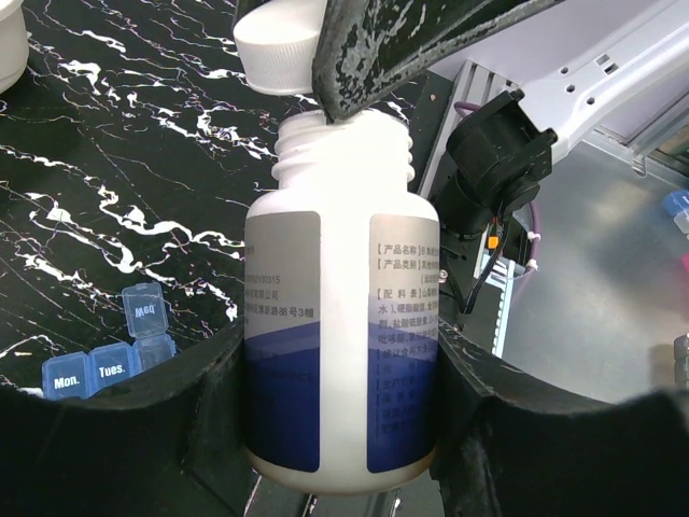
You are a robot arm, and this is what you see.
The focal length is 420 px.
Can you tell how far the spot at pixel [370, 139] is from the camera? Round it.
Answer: 10 cm
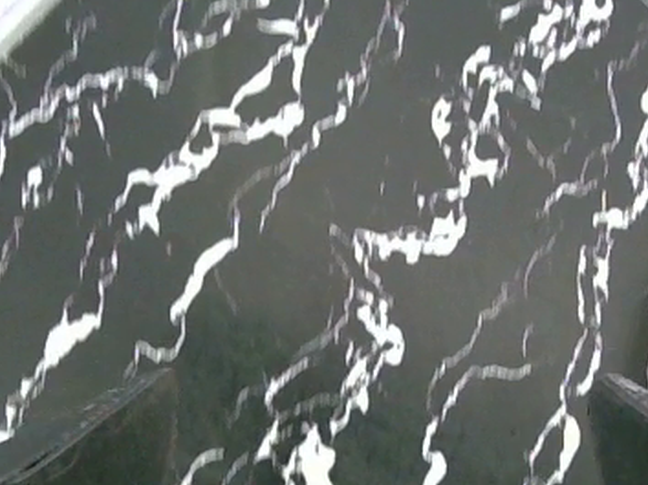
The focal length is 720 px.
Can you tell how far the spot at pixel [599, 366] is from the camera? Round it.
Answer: 36 cm
